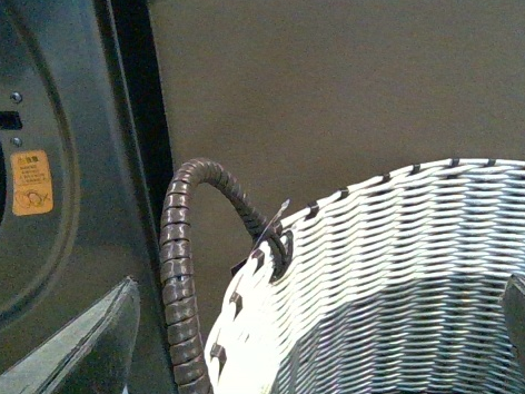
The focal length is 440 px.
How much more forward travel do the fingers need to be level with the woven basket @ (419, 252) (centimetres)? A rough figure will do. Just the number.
24
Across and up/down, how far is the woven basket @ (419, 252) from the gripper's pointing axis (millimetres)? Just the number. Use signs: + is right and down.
119, 174
